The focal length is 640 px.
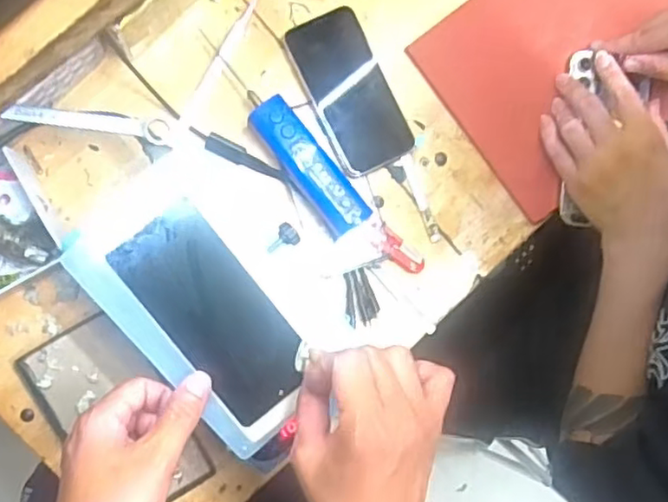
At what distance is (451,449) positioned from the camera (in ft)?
4.42

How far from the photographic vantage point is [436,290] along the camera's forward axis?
59.3cm

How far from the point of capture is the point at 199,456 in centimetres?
56.1

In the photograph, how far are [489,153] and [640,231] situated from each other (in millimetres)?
145

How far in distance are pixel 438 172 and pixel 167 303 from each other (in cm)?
28.8

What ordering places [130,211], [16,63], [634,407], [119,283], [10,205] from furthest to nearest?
1. [634,407]
2. [10,205]
3. [130,211]
4. [119,283]
5. [16,63]

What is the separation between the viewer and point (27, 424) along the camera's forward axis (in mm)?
536

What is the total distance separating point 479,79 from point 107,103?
1.097 feet

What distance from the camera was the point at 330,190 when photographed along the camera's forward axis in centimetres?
54.1

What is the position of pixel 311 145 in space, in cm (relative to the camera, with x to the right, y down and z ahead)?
(-1.9, -8.9, 54.0)

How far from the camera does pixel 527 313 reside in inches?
30.40

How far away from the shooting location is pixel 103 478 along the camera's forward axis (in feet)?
1.19

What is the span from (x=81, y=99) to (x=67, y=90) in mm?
24

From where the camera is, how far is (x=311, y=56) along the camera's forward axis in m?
0.57

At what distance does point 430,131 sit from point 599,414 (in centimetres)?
30.9

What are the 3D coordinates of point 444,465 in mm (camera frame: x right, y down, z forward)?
(232, 454, 1350)

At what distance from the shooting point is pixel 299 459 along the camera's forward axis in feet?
1.29

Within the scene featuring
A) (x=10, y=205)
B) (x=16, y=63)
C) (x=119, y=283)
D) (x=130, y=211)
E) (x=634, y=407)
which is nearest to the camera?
(x=16, y=63)

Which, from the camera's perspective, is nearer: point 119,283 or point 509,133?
point 119,283

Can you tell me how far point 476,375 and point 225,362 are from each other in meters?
0.46

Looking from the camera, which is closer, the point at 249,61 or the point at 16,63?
the point at 16,63

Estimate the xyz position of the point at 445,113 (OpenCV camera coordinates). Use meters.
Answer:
(0.101, -0.125, 0.594)

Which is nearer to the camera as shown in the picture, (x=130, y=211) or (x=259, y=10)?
(x=130, y=211)
